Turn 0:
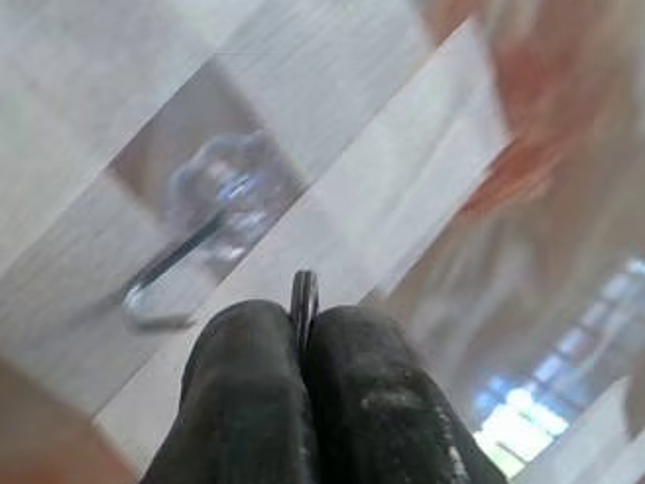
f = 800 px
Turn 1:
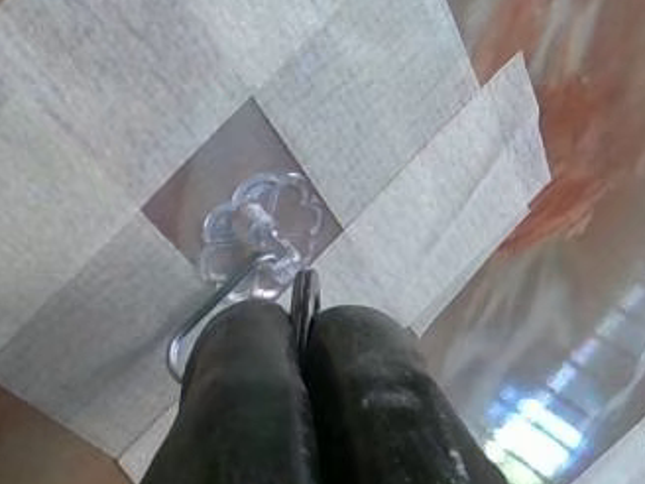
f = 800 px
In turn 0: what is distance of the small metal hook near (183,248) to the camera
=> 13.1 cm.
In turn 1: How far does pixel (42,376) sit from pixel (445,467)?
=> 7.2 cm.
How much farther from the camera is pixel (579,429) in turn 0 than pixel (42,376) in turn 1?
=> 14.8 cm.
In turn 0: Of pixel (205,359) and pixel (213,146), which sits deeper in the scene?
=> Pixel (213,146).
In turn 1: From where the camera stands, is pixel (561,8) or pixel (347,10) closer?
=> Pixel (347,10).
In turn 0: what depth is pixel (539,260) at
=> 19.8 cm.
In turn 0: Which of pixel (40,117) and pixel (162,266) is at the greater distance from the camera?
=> Pixel (162,266).
